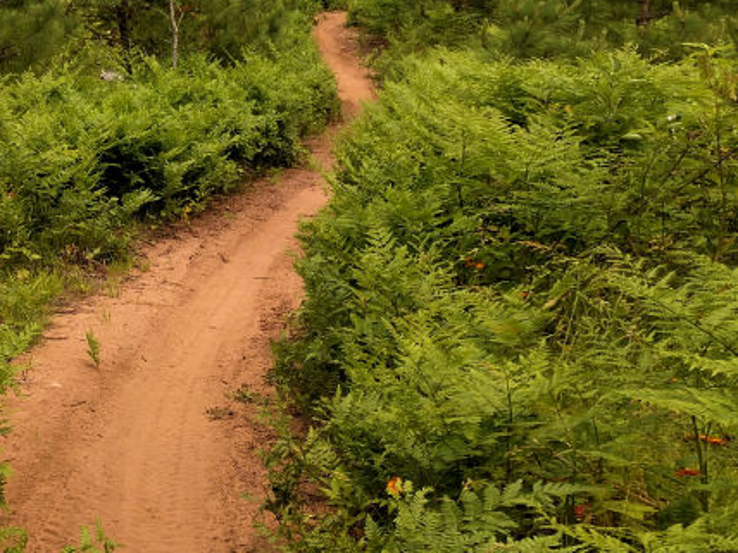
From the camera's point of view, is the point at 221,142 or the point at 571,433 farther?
the point at 221,142

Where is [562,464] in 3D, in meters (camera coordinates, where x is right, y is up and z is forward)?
(0.98, -0.98, 5.14)

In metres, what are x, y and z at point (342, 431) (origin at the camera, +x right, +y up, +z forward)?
(-0.17, -0.97, 6.09)

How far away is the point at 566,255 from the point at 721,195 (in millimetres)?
1301

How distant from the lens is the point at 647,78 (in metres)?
10.2

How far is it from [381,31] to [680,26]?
12.8 meters

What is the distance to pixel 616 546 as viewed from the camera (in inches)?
160

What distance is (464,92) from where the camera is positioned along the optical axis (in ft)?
38.6

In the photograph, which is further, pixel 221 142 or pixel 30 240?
pixel 221 142

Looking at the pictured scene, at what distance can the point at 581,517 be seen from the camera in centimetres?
496

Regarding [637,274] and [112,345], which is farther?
[112,345]

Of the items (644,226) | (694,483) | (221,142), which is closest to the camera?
(694,483)

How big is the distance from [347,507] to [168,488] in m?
1.85

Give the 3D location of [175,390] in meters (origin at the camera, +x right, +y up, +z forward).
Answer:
(-1.73, -1.02, 8.56)

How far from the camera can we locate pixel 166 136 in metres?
13.3

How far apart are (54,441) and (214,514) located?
1531 millimetres

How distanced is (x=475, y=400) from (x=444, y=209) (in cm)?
370

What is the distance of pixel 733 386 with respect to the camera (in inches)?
181

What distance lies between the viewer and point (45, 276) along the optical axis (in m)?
10.2

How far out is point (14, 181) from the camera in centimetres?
1121

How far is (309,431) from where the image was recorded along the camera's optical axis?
7250mm

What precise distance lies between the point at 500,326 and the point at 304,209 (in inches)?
323

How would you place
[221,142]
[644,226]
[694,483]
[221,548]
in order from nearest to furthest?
[694,483], [221,548], [644,226], [221,142]
